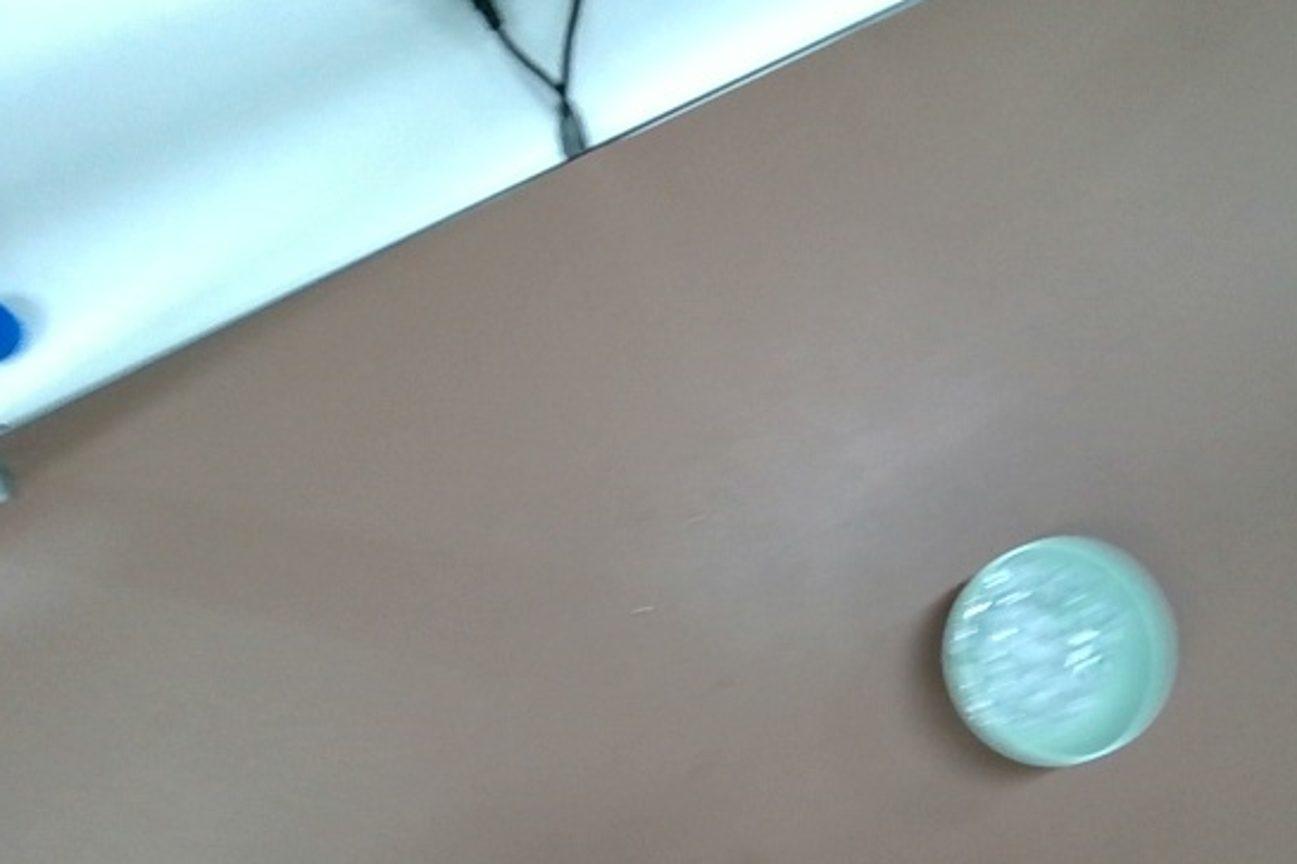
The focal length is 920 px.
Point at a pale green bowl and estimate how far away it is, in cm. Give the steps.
Pixel: (1060, 646)
Edge pixels: (1009, 552), (1108, 750)
Apparent size = sqrt((1108 - 1009)^2 + (750 - 552)^2) = 221 px
Real size ≈ 13.4 cm
Distance = focal length * real size / apparent size = 920 * 13.4 / 221 = 55.8 cm
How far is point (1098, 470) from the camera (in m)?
0.619
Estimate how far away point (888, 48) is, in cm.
63.5
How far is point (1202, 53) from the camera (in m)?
0.653
